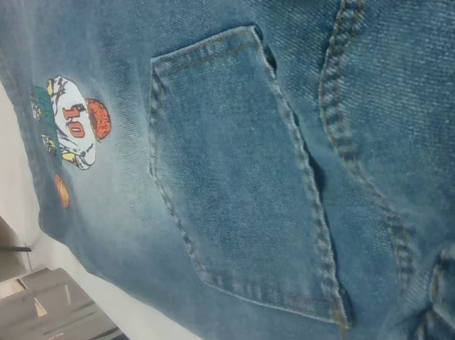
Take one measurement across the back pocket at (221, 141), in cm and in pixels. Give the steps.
Actual size ≈ 12.2 cm
Opposite edges: (188, 46), (280, 308)
Size in the image = √((280 - 188)² + (308 - 46)²) = 278 px
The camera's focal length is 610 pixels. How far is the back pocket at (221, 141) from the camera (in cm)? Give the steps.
Depth = focal length × actual size / size in the image = 610 × 12.2 / 278 = 26.8 cm
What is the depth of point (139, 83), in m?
0.313
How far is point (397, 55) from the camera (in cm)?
16.8
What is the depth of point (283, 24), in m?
0.207
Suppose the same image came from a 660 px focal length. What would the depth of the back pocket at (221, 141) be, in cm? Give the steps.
Depth = focal length × actual size / size in the image = 660 × 12.2 / 278 = 29.0 cm
